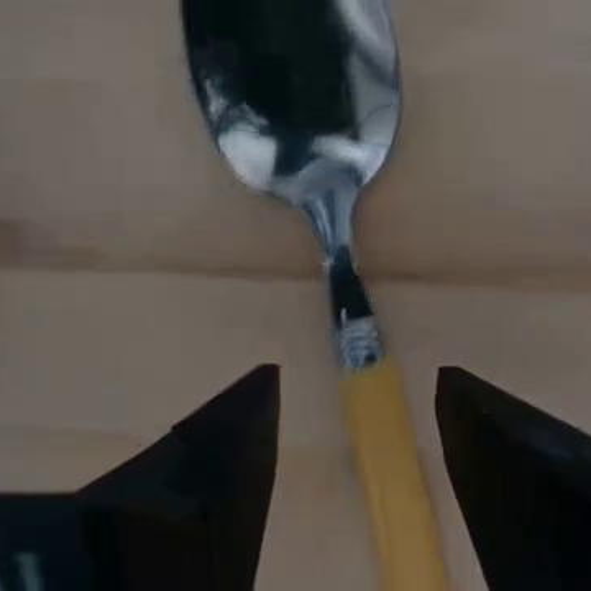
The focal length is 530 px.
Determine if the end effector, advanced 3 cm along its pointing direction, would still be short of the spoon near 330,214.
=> Nope
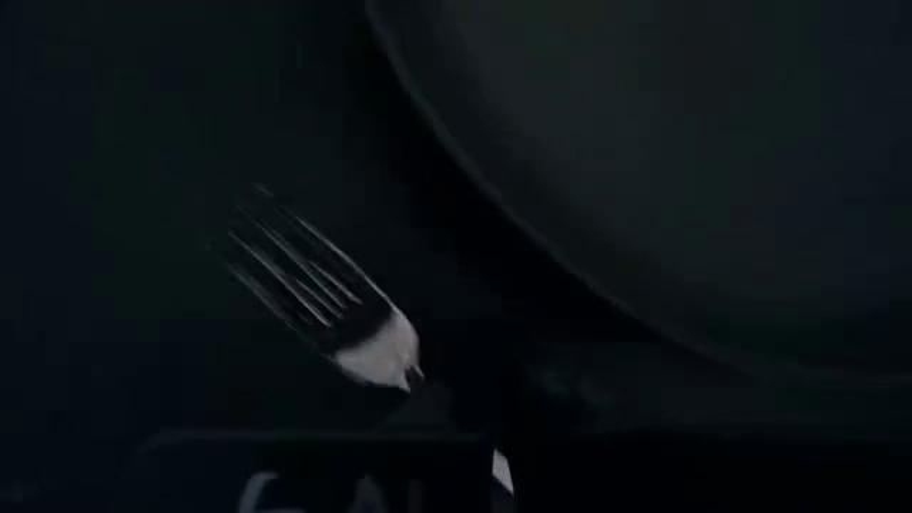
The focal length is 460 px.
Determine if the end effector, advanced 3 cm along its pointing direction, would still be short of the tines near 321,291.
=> Nope
